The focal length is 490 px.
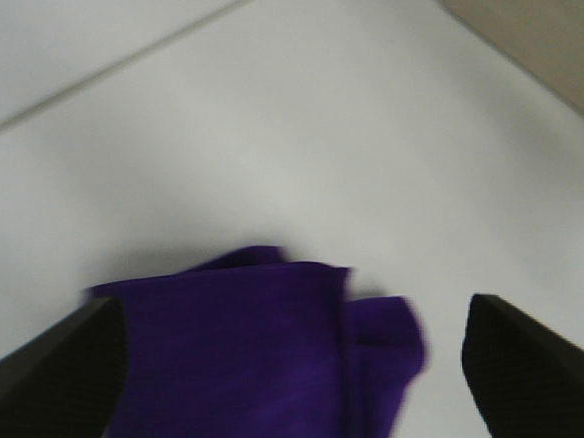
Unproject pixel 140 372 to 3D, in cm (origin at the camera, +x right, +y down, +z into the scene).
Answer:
(-9.1, 9.2, 30.2)

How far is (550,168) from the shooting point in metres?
0.378

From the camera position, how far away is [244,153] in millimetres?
360

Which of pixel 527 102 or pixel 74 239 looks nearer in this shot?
pixel 74 239

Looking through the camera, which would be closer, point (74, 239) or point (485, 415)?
point (485, 415)

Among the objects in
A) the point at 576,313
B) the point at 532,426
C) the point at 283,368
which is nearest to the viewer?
the point at 532,426

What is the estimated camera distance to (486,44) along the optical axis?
39.6 cm

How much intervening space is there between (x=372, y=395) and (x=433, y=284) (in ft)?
0.285

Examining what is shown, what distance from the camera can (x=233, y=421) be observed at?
303 millimetres

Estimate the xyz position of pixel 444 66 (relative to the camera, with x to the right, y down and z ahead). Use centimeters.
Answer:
(12.2, -12.2, 39.0)

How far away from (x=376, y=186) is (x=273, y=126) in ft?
0.293

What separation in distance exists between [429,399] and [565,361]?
26.7 centimetres

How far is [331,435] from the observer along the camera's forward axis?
320 mm

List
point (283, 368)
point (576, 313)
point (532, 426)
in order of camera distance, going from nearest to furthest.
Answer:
point (532, 426), point (283, 368), point (576, 313)

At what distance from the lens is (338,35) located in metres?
0.387

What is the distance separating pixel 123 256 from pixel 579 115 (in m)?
0.363

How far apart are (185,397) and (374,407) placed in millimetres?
121

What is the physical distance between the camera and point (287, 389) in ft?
1.026

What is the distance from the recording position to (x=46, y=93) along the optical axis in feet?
1.168

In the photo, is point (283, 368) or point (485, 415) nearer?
point (485, 415)

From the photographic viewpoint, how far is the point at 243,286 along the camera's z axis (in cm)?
32.3

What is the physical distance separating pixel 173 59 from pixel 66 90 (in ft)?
0.261

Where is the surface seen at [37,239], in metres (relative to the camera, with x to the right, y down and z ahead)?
(-0.171, 0.014, 0.335)
